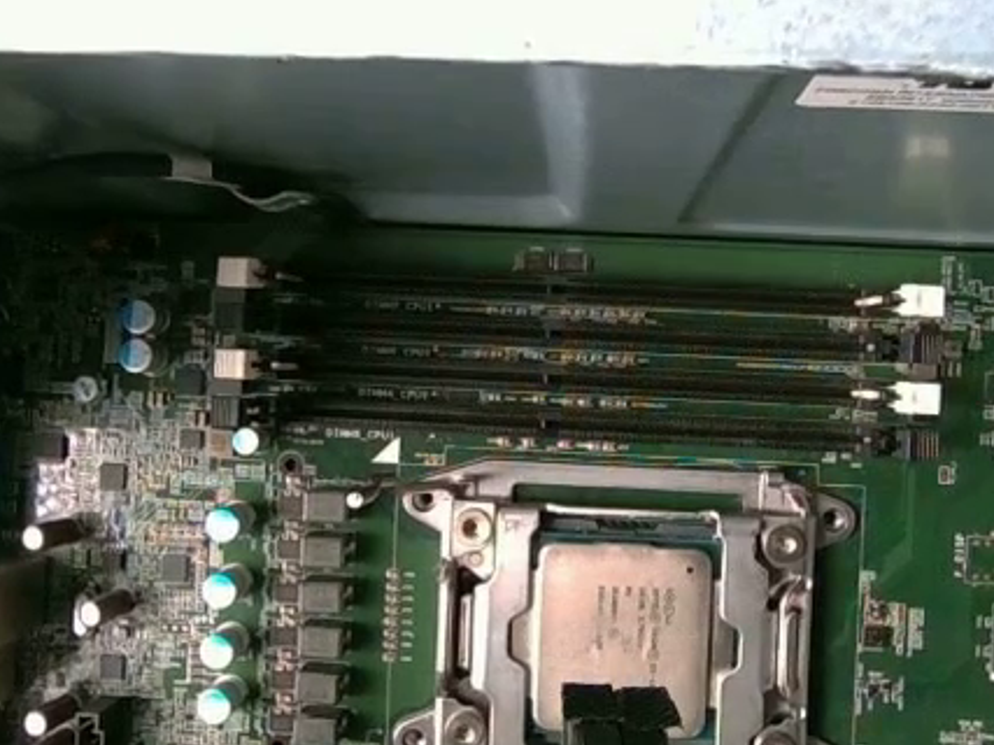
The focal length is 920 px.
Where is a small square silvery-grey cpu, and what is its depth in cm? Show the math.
Location: (622, 618)
Edge pixels: (532, 634), (709, 641)
Size in pixels = sqrt((709 - 532)^2 + (641 - 634)^2) = 177 px
Physical size ≈ 3.9 cm
Distance from the camera = focal length * physical size / size in pixels = 920 * 3.9 / 177 = 20.3 cm
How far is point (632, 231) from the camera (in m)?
0.208
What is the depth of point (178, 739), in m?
0.216
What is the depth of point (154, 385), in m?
0.219
